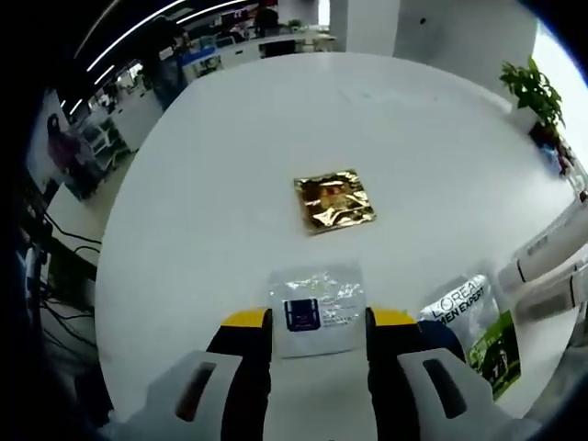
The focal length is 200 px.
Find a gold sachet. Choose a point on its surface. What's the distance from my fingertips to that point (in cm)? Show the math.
Where the fingertips would meet: pixel (308, 301), depth: about 12.4 cm
Gold sachet: pixel (335, 200), depth: about 17.5 cm
Ahead = object depth - fingertip depth = 17.5 - 12.4 = 5.1 cm
Right of the fingertips: about 2.4 cm
Down from the fingertips: about -7.4 cm
Straight-line distance = sqrt(ahead^2 + right^2 + down^2) = sqrt(5.1^2 + 2.4^2 + (-7.4)^2) = 9.3 cm
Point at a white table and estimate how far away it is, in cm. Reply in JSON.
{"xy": [229, 183], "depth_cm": 19.2}
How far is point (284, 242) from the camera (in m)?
0.157
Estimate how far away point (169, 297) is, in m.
0.132
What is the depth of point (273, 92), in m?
0.316
